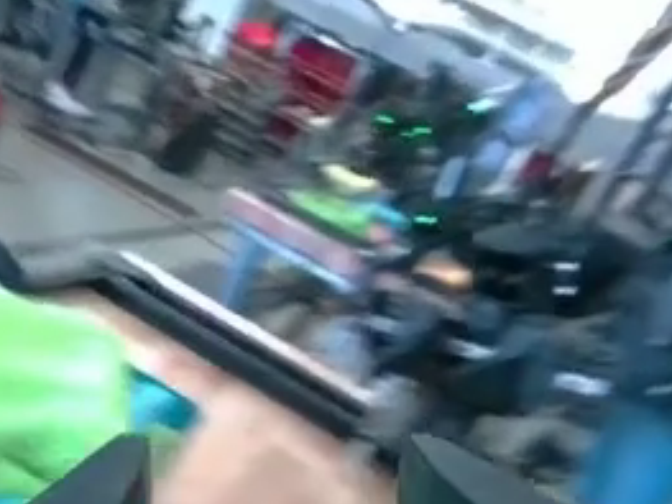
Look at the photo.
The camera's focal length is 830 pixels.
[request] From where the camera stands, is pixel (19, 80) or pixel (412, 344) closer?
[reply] Pixel (412, 344)
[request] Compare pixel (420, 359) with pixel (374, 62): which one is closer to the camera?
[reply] Pixel (420, 359)
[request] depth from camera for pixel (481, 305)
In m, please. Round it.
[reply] About 0.6 meters
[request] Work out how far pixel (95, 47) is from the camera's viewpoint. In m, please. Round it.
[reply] About 4.6 meters
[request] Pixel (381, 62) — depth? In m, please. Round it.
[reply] About 4.6 meters
